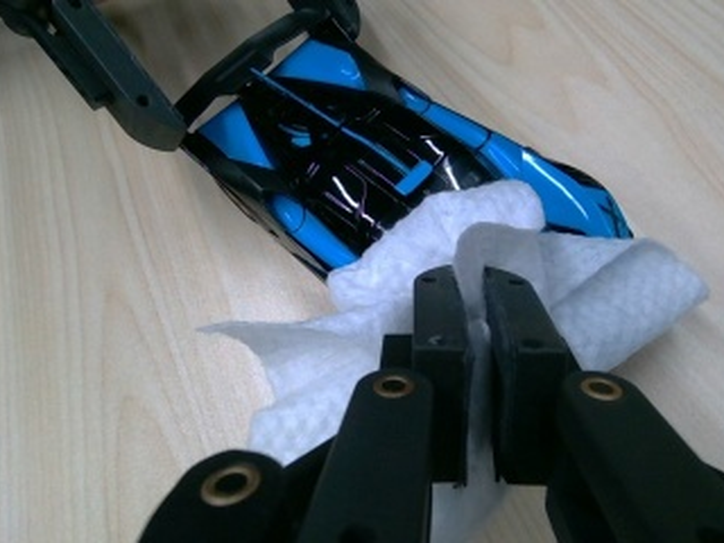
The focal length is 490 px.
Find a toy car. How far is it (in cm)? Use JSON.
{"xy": [329, 145], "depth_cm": 14.5}
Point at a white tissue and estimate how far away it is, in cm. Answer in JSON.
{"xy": [616, 288], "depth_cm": 10.3}
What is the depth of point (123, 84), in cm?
12.9
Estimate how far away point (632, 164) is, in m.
0.160
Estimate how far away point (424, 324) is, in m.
0.078
